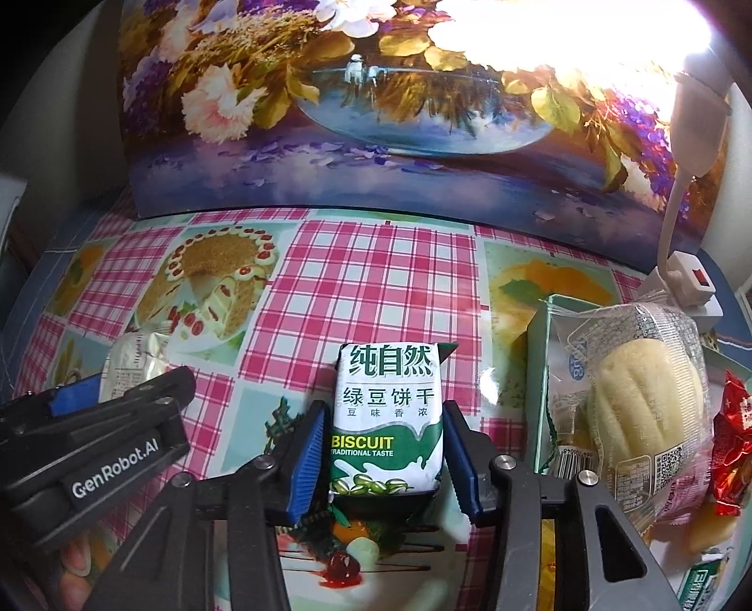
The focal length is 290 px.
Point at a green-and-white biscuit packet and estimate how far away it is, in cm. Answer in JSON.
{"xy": [387, 438], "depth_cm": 9.8}
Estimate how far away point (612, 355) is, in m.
0.09
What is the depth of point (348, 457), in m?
0.09
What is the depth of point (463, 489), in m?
0.07
